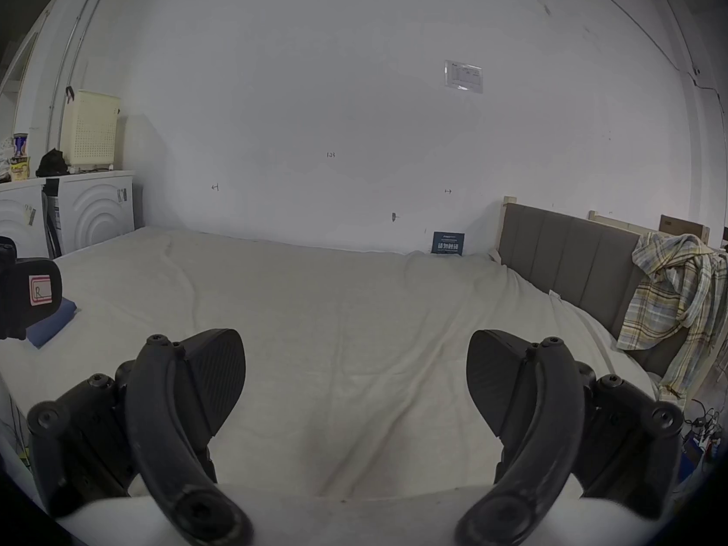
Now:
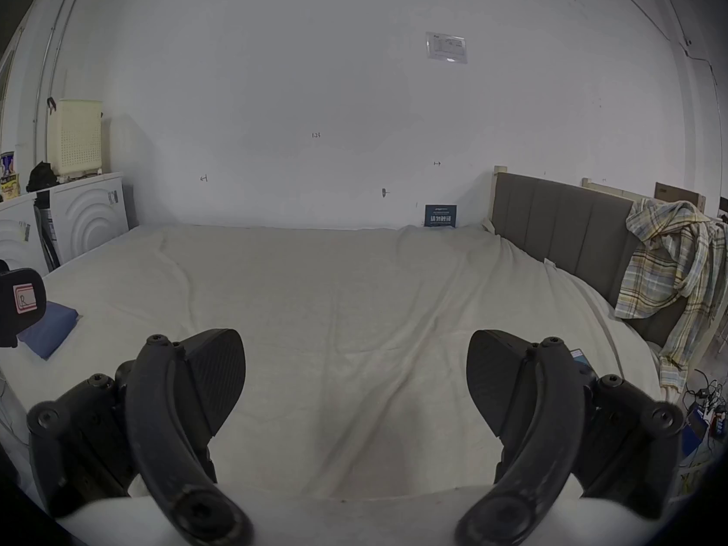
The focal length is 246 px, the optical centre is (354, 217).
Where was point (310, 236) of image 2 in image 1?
[317, 254]
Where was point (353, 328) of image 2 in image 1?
[359, 350]
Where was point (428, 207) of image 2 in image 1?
[436, 234]
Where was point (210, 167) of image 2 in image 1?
[222, 176]
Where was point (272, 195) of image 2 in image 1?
[282, 210]
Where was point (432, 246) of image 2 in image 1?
[439, 273]
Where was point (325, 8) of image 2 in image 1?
[348, 29]
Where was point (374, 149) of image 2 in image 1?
[387, 173]
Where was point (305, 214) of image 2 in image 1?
[313, 232]
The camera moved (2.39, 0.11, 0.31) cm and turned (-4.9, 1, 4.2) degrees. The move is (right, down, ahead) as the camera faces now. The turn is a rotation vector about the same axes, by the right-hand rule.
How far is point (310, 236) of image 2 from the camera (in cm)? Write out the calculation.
Same point in image 1: (317, 254)
Lens distortion: small
Without the rotation = (317, 254) rotated by (4.9, -1, -4.2) degrees = (315, 236)
Disparity in x = 315 - 310 = 5 px, too small to triangulate
Depth ≈ 108.1 cm
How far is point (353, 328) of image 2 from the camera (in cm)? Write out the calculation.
Same point in image 1: (359, 350)
Lens distortion: too large to triangulate
Depth ≈ 49.3 cm
